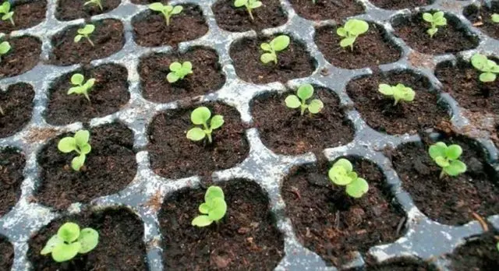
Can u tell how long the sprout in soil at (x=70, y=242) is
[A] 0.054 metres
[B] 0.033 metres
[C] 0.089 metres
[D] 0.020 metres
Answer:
D
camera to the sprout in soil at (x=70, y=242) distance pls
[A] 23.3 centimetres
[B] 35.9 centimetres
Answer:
A
